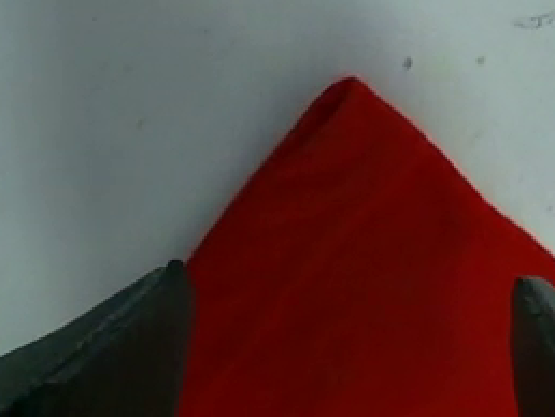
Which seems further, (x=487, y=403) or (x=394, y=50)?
(x=487, y=403)

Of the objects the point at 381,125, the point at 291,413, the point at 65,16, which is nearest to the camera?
the point at 65,16

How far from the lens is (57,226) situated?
16.2cm

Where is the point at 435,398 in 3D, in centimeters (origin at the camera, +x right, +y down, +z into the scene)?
(3.9, 4.6, 20.3)

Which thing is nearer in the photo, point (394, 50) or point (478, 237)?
point (394, 50)

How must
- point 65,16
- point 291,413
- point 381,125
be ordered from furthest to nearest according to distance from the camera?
point 291,413 > point 381,125 > point 65,16

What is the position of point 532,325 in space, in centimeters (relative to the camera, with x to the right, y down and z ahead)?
(3.9, 1.8, 12.6)

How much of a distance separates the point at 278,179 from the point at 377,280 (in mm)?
35

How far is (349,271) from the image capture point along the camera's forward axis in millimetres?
182

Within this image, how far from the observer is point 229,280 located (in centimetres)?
17.6

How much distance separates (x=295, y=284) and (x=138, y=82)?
55mm

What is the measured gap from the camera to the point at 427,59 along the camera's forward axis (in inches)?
6.53

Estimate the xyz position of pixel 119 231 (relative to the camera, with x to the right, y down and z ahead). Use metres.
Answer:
(-0.030, 0.004, 0.165)

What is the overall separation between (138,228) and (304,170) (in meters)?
0.034

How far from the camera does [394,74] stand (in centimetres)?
16.6

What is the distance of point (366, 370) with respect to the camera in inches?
7.65

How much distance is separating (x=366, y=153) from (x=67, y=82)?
5.9cm

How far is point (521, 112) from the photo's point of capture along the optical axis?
0.578ft

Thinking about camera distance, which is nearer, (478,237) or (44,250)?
(44,250)

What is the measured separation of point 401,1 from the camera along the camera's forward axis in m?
0.159

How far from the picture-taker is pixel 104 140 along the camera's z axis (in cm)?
15.7

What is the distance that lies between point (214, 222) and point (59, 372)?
7.3 centimetres

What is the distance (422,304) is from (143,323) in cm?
8.4
